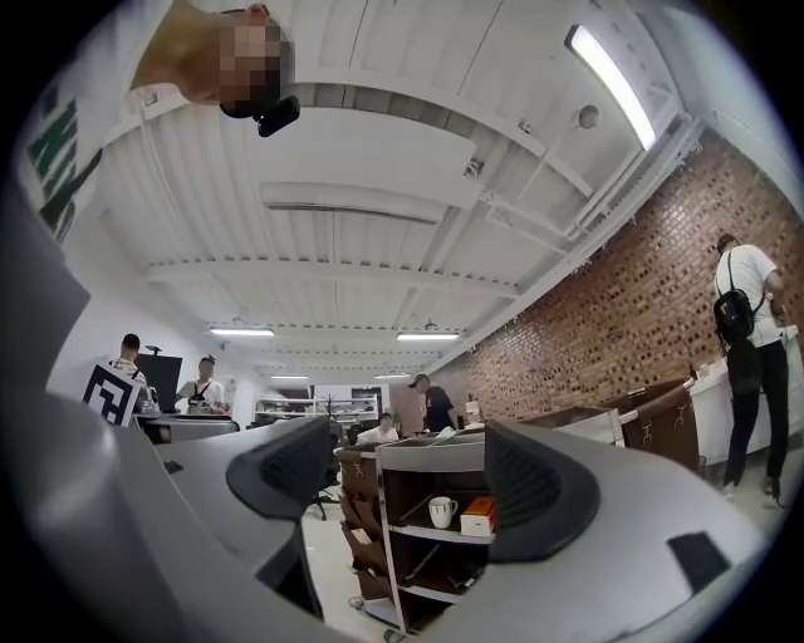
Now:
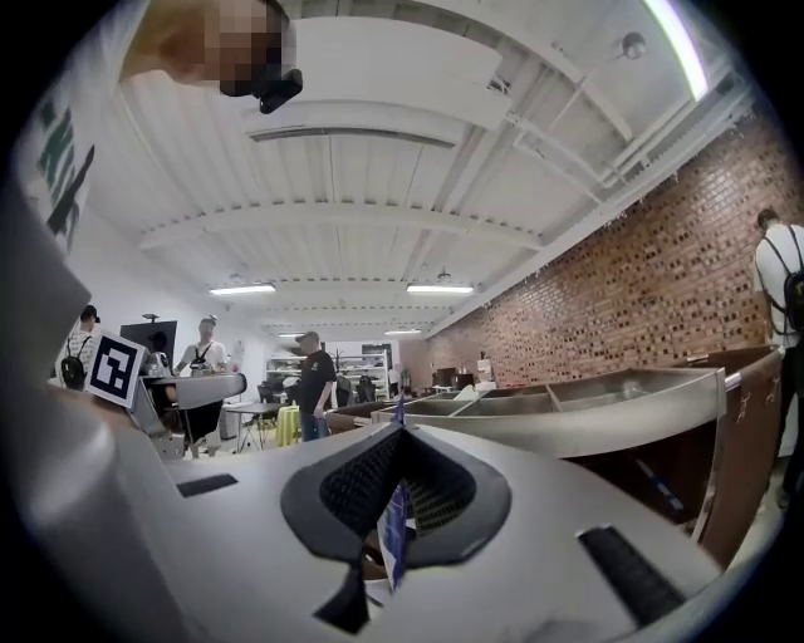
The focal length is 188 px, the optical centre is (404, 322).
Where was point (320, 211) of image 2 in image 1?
[322, 269]
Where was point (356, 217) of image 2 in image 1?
[353, 278]
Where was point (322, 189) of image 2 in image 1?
[324, 251]
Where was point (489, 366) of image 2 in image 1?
[477, 407]
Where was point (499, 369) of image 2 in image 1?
[487, 410]
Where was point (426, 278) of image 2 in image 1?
[415, 327]
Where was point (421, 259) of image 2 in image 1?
[410, 310]
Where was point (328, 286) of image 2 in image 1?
[323, 333]
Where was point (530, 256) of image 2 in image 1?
[508, 304]
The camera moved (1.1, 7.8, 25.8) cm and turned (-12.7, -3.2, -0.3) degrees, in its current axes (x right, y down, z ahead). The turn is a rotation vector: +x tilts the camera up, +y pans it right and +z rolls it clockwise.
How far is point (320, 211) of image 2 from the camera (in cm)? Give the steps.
Same point in image 1: (322, 269)
Lens distortion: too large to triangulate
Depth by eye ~ 168.4 cm
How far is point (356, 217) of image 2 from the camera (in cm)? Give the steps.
Same point in image 1: (353, 278)
Lens distortion: too large to triangulate
Depth by eye ~ 176.8 cm
